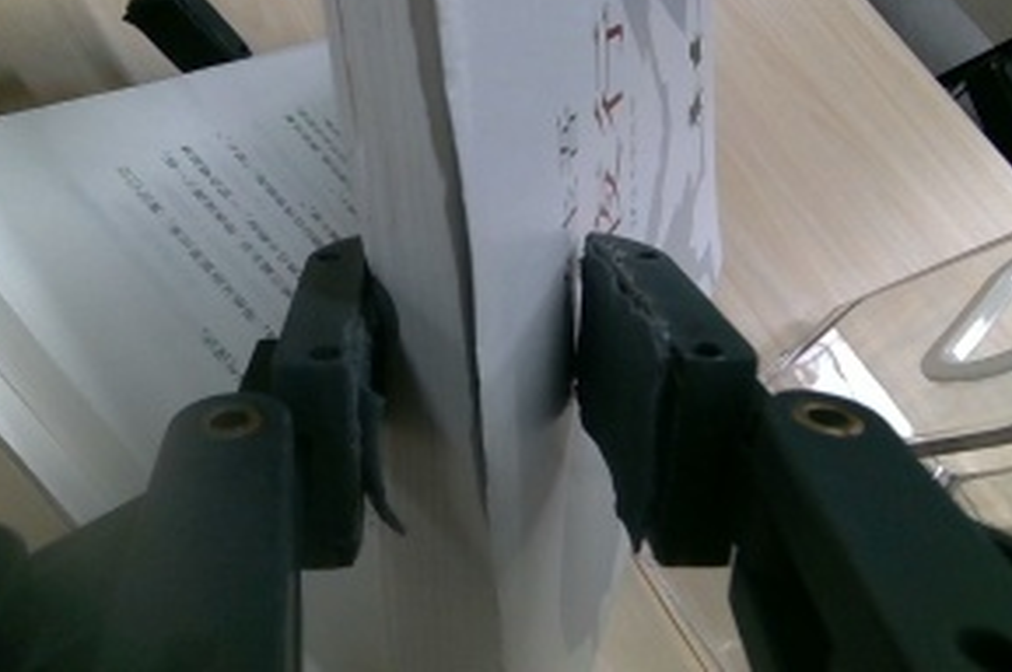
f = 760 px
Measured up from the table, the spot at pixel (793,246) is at 0.0 centimetres.
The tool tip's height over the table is 13.1 centimetres.
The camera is 22.7 centimetres above the table.
